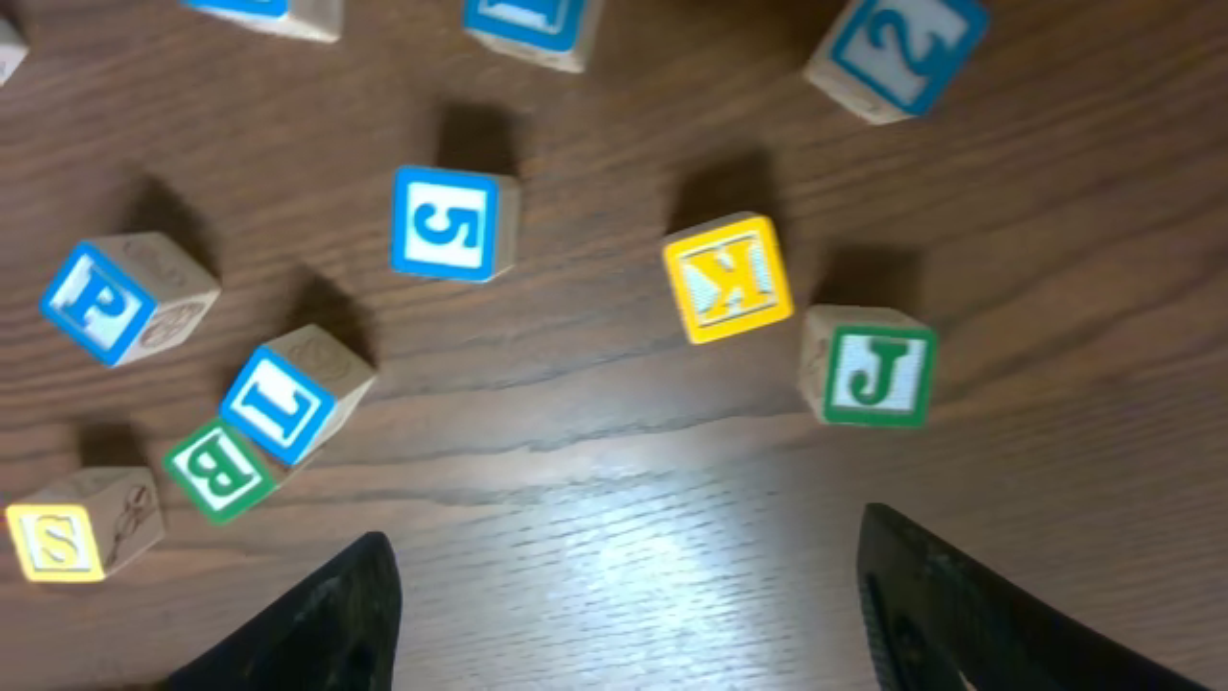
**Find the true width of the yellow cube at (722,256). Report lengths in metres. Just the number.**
0.031

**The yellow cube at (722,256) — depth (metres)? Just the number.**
0.174

